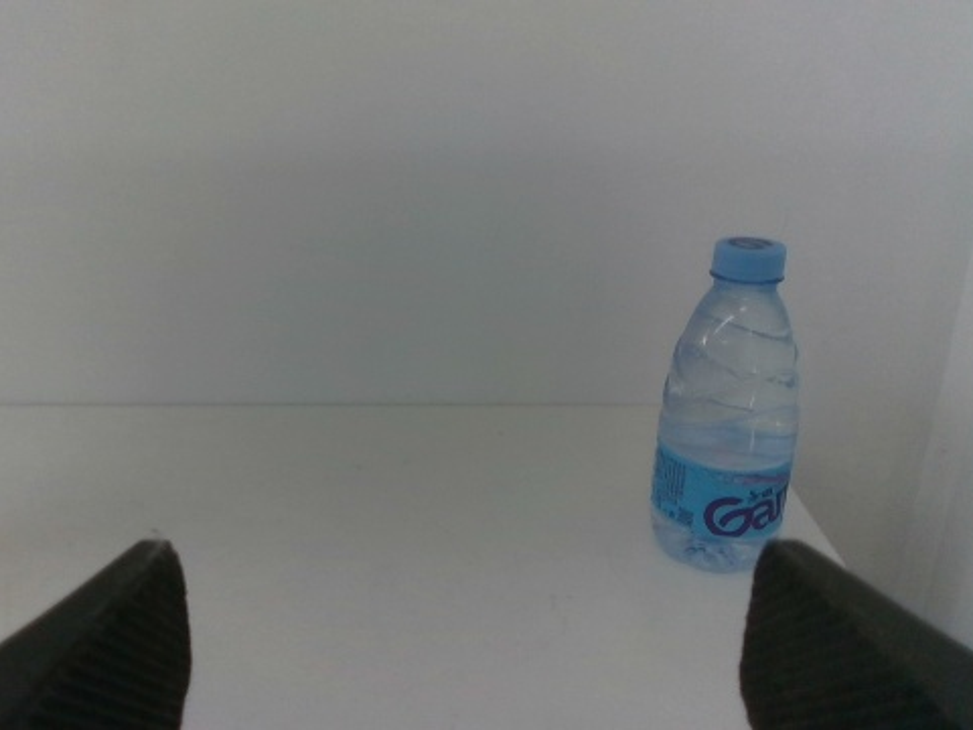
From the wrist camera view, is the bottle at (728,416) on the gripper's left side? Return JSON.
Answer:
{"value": false}
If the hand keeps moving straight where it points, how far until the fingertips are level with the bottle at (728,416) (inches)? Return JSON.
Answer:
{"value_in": 11.9}
